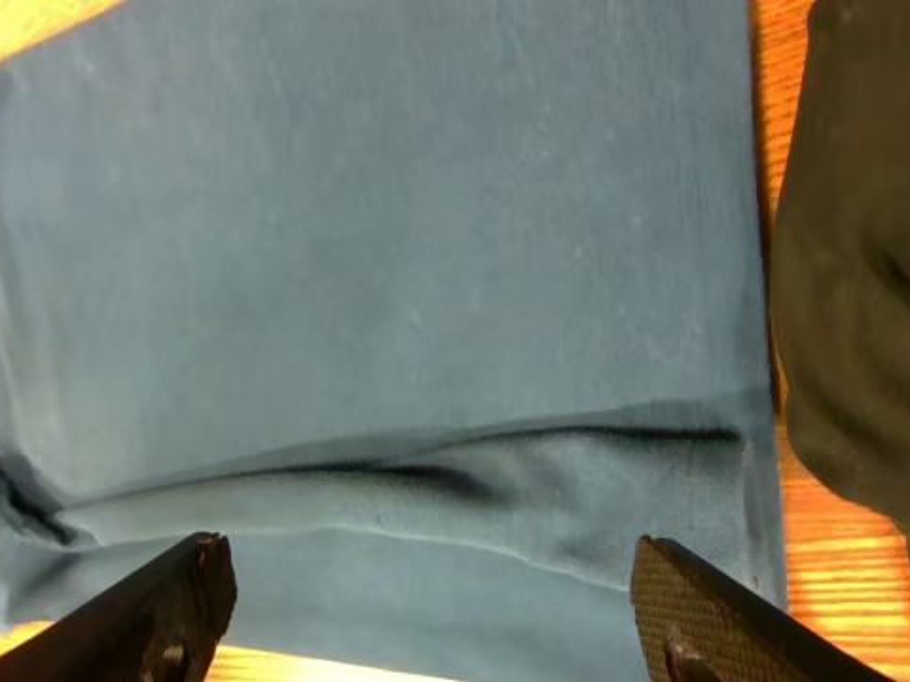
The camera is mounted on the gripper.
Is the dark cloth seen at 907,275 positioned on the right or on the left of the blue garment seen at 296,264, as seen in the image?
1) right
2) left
1
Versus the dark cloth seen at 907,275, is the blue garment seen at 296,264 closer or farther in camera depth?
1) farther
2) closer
1
